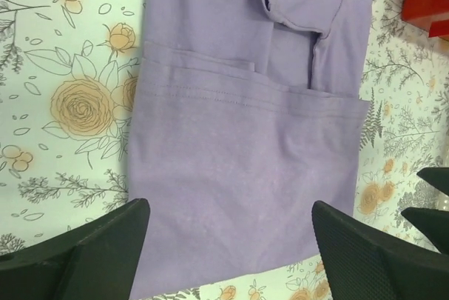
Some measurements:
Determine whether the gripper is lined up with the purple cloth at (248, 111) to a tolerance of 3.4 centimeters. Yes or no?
No.
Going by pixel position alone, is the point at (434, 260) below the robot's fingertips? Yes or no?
Yes.
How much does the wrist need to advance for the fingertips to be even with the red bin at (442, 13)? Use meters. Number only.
0.258
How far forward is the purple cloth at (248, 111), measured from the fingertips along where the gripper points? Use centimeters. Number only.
13.1
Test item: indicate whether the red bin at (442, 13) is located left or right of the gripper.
right
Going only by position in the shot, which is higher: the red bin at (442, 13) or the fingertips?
The red bin at (442, 13).
